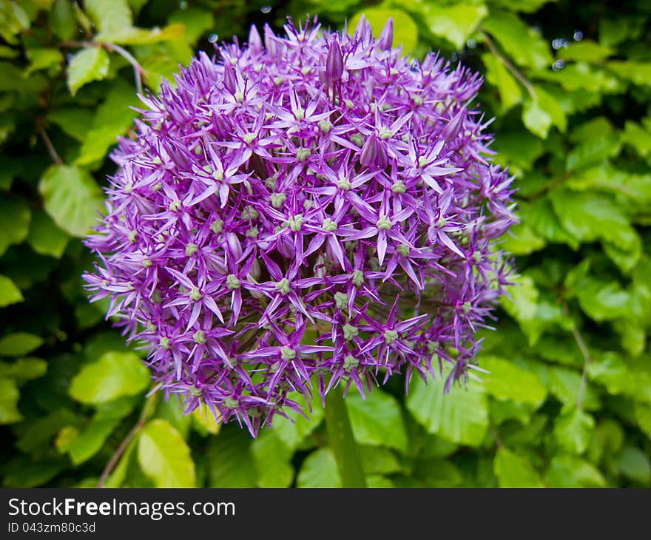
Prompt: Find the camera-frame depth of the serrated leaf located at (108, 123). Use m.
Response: about 0.21 metres

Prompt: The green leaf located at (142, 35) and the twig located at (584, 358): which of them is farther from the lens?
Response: the twig

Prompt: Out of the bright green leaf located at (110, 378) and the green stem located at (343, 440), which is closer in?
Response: the green stem

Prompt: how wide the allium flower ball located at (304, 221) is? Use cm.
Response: about 10 centimetres

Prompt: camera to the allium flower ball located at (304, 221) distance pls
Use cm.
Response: about 15 centimetres

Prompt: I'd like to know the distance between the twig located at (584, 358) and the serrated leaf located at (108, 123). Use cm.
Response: about 21 centimetres

